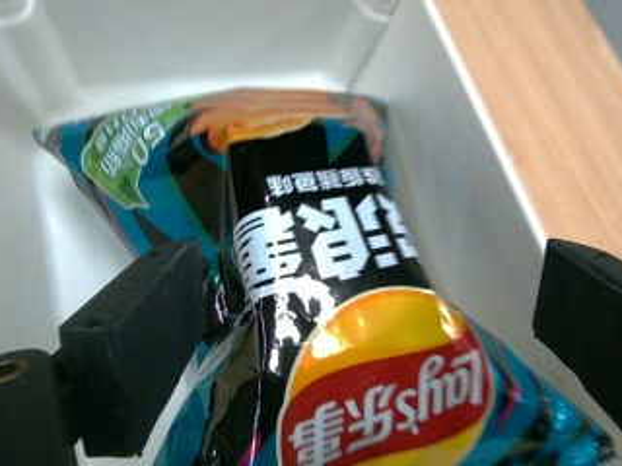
Give me the depth of the bin near column 465, row 166. Give it in centimeters.
19.0 cm
Less than 50 cm from the camera: is that where the surface at column 251, row 65 is?
yes
What's the depth to the surface at column 63, row 74 (centimeters)?
19.7 cm
Depth estimate for the chip bag near column 348, row 321, please. Give it in centimeters.
9.5 cm
How far is the surface at column 86, row 76 from where the picture was taken (centimeters)?
20.6 cm
